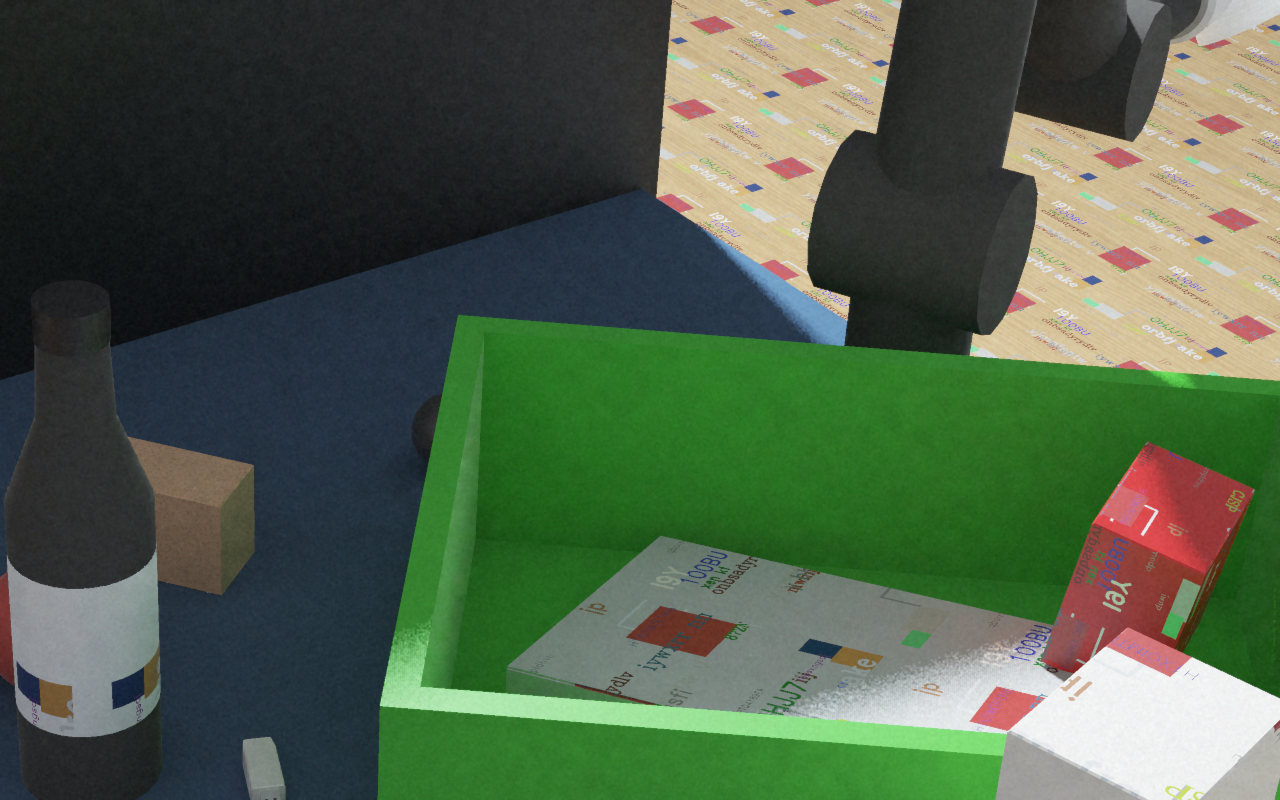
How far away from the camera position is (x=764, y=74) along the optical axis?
13.443ft

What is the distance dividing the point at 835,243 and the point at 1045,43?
26.8 centimetres

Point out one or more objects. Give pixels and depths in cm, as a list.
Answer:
- box (1149, 558): 115.8 cm

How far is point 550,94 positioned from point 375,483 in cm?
31.7

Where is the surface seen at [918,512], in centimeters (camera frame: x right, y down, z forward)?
(13.4, 5.4, 133.0)

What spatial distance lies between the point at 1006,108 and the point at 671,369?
20.5 centimetres

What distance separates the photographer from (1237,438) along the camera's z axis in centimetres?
130.0

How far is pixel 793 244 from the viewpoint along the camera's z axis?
3.646 m

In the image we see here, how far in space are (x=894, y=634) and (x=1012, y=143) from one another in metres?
2.795

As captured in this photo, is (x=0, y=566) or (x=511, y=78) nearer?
(x=0, y=566)

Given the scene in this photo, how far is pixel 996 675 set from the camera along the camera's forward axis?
3.927 ft

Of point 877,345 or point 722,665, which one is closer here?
point 722,665

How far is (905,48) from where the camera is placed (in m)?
1.312

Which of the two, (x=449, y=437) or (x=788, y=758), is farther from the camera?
(x=449, y=437)

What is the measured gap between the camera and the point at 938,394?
129.5 cm

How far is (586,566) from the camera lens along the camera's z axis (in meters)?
1.335

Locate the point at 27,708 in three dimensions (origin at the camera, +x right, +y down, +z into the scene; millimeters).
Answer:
(-254, 128, 1144)

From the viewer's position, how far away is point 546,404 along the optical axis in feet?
4.287
